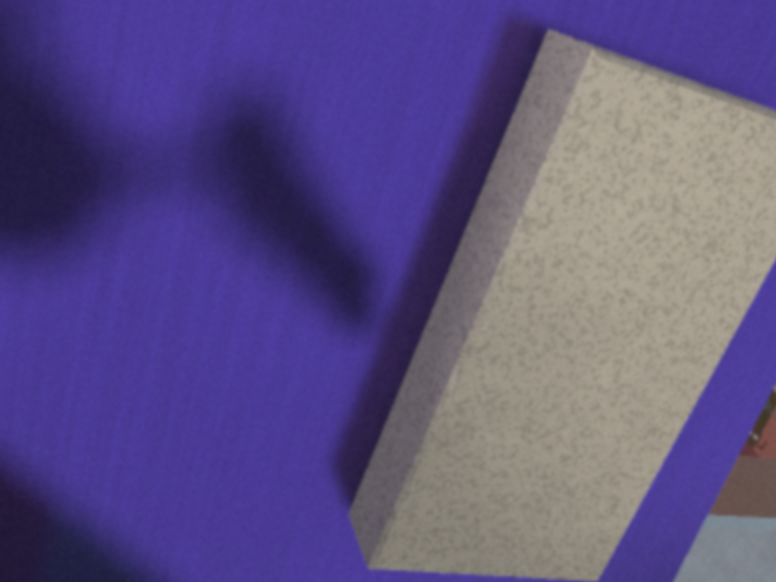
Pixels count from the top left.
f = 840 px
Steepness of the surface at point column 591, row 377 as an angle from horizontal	0 degrees
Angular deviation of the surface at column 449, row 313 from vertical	0 degrees
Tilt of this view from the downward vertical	33 degrees
